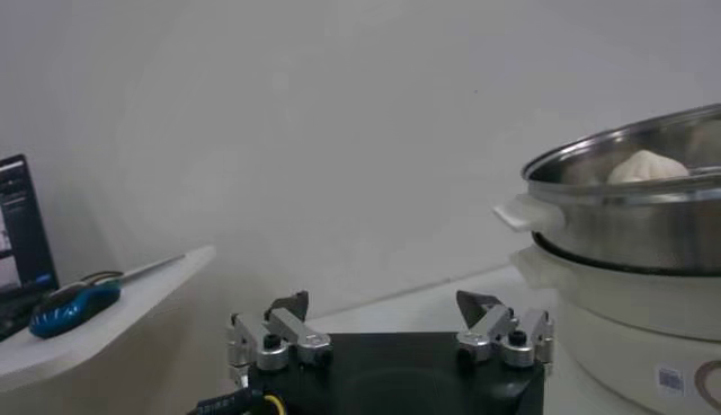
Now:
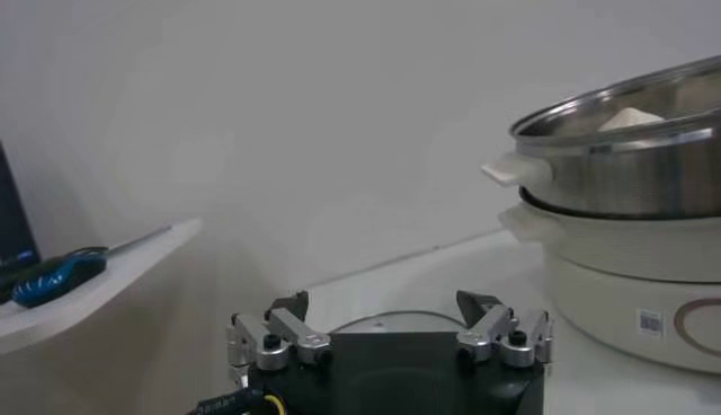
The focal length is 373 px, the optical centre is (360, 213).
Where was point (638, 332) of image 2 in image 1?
[657, 388]
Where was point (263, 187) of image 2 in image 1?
[276, 215]
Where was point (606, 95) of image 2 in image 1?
[620, 135]
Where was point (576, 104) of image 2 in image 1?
[589, 143]
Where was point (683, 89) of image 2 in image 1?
[699, 132]
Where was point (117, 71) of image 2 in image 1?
[140, 101]
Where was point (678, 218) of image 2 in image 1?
[697, 275]
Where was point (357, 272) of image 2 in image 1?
[367, 301]
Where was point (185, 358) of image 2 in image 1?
[193, 383]
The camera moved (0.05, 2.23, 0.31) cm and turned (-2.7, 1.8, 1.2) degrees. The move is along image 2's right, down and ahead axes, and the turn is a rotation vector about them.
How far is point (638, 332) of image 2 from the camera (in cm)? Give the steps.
Match in image 1: (657, 388)
Lens distortion: small
With the camera's turn undone = (657, 388) rotated by (2.7, -1.8, -1.2) degrees = (636, 357)
Parallax in y = 357 - 332 = 25 px
Pixels from centre = 357 - 213 = 144 px
Depth = (focal length · move down - pixels from centre · move ahead) / parallax = (373 · 2.23 - 144 · 0.31) / 25 = (831.79 - 44.64) / 25 = 787.15 / 25 = 31.5 cm
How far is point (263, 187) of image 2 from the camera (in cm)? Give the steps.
Match in image 1: (276, 215)
Lens distortion: small
With the camera's turn undone = (276, 215) rotated by (2.7, -1.8, -1.2) degrees = (263, 199)
Parallax in y = 199 - 187 = 12 px
Pixels from centre = 199 - 213 = -14 px
Depth = (focal length · move down - pixels from centre · move ahead) / parallax = (373 · 2.23 - (-14) · 0.31) / 12 = (831.79 - (-4.34)) / 12 = 836.13 / 12 = 69.7 cm
